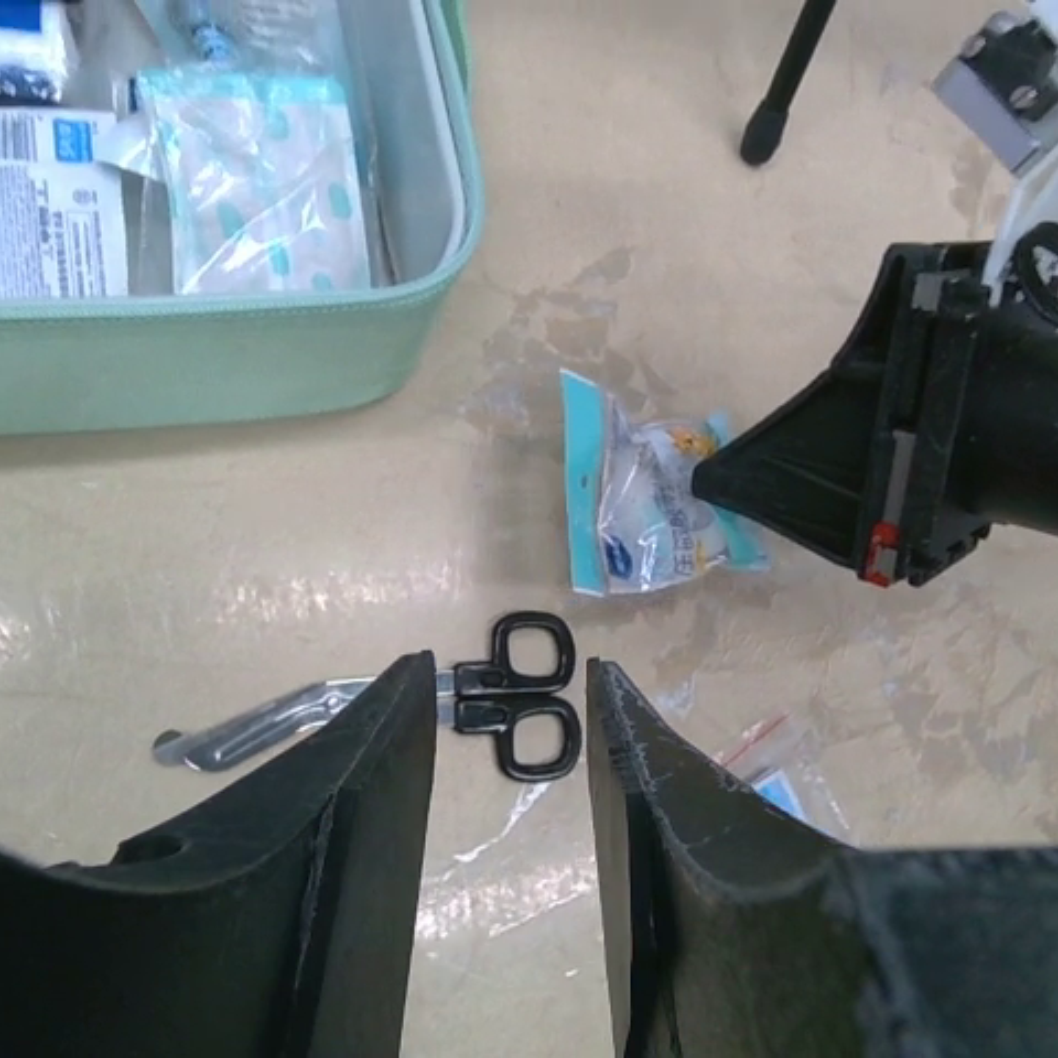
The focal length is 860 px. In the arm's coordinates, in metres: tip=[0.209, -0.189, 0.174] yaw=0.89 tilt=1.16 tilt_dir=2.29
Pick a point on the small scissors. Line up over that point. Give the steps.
Small scissors: pixel (486, 695)
Spot straight below the gripper: (357, 731)
Offset right in the picture ≈ 0.044 m
Offset up in the picture ≈ 0.014 m
Picture right, in the arm's axes = (cos(yaw), sin(yaw)) = (cos(0.89), sin(0.89)) = (0.629, 0.777)
Picture up, in the arm's axes = (-sin(yaw), cos(yaw)) = (-0.777, 0.629)
Move = offset right × picture right + offset up × picture up = 0.044 × (0.629, 0.777) + 0.014 × (-0.777, 0.629) = (0.017, 0.043) m
New position = tip + move = (0.209, -0.189) + (0.017, 0.043) = (0.226, -0.146) m
Distance to move = √(0.017² + 0.043²) = 0.046 m
Lined up before moving (within 0.02 m)? 0.046 ≥ 0.02, so no
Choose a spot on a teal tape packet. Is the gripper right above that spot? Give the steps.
Teal tape packet: pixel (642, 534)
Spot straight below the gripper: (357, 731)
Offset right in the picture ≈ 0.090 m
Offset up in the picture ≈ 0.069 m
Picture right, in the arm's axes = (cos(yaw), sin(yaw)) = (cos(0.89), sin(0.89)) = (0.629, 0.777)
Picture up, in the arm's axes = (-sin(yaw), cos(yaw)) = (-0.777, 0.629)
Move = offset right × picture right + offset up × picture up = 0.090 × (0.629, 0.777) + 0.069 × (-0.777, 0.629) = (0.003, 0.113) m
New position = tip + move = (0.209, -0.189) + (0.003, 0.113) = (0.212, -0.076) m
Distance to move = √(0.003² + 0.113²) = 0.113 m
Lined up (within 0.02 m)? 0.113 ≥ 0.02, so no
